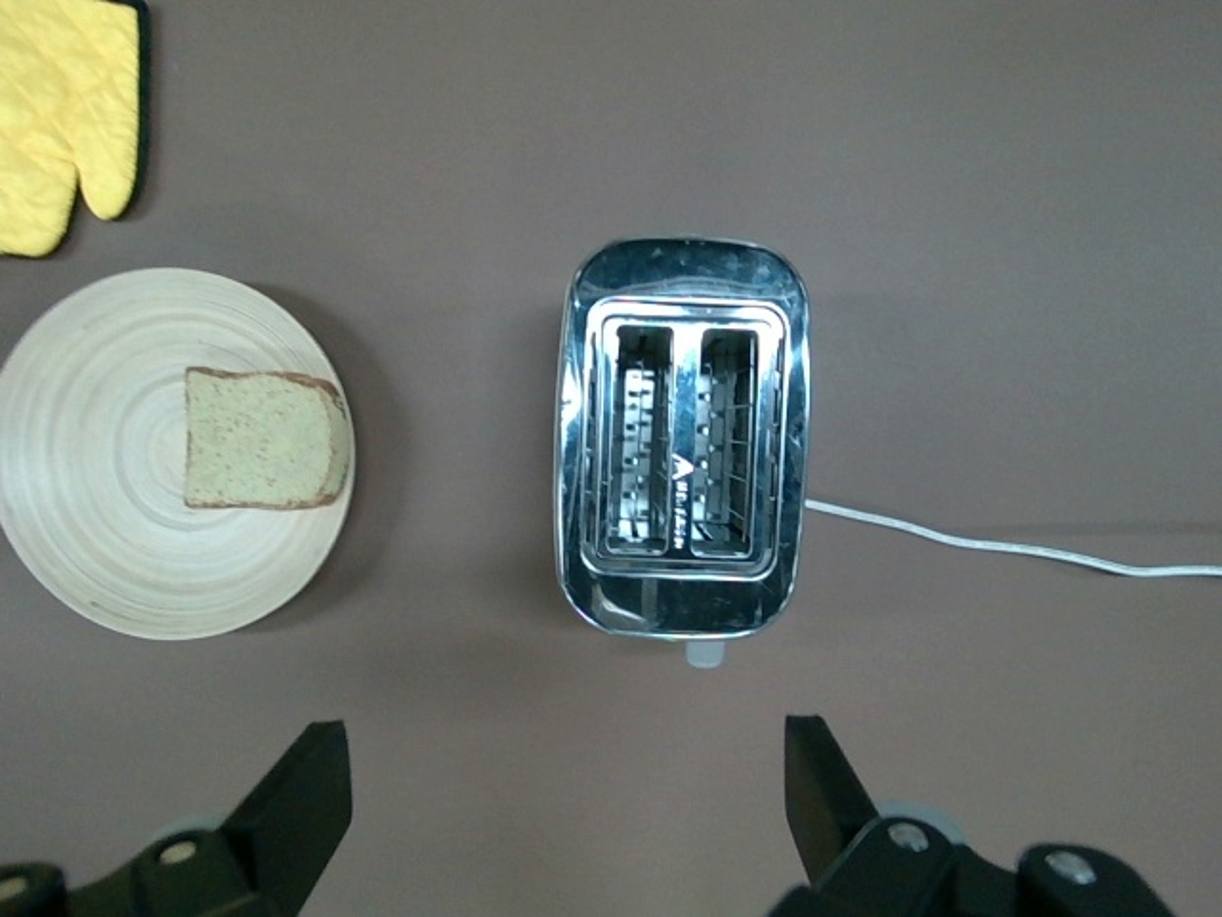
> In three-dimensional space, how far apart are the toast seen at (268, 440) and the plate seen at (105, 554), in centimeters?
18.0 cm
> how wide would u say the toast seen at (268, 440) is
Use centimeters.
13.8 cm
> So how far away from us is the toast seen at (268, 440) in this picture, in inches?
23.1 in
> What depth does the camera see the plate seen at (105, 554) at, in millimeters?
614 mm
